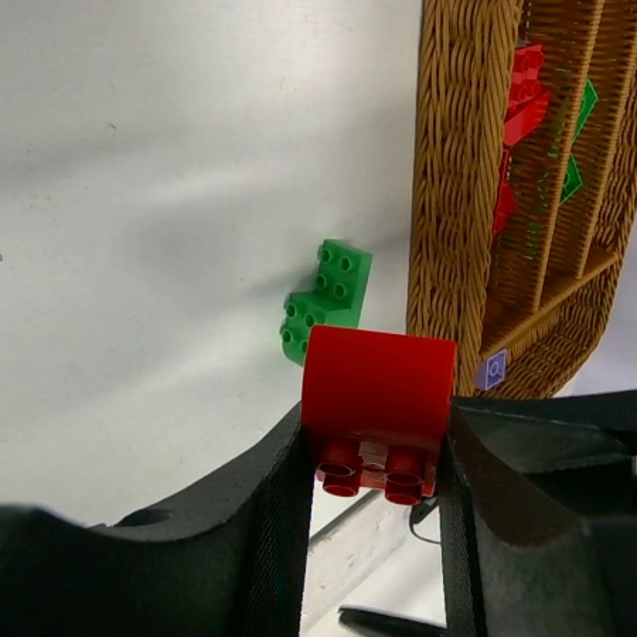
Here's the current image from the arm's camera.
With fingers that open to 1.4 cm, is the red lego @ (375, 388) too wide for the gripper to close around it? True or false? -> True.
Thinking about the red lego @ (375, 388), would the green lego @ (334, 303) need to go farther away from the camera or closer to the camera to end up in the same spot? -> closer
